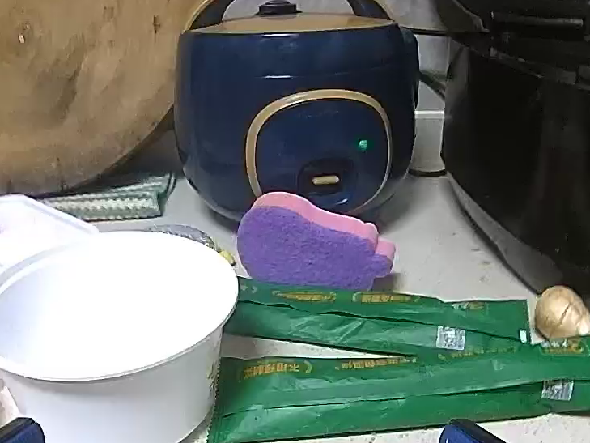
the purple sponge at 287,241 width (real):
5.4 centimeters
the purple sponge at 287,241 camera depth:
42.2 centimeters
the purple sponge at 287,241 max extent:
11.0 centimeters
